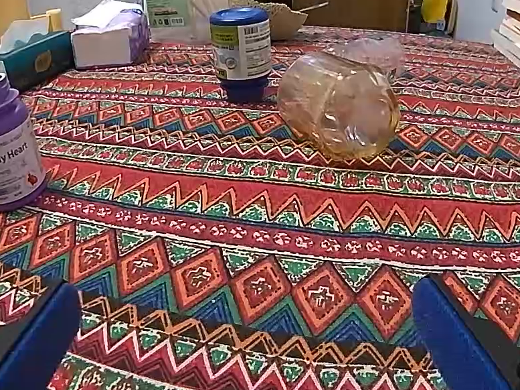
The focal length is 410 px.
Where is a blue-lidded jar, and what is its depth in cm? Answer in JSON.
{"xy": [240, 33], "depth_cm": 40.0}
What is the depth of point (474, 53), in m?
0.65
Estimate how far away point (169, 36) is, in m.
0.72
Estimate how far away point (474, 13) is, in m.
2.02
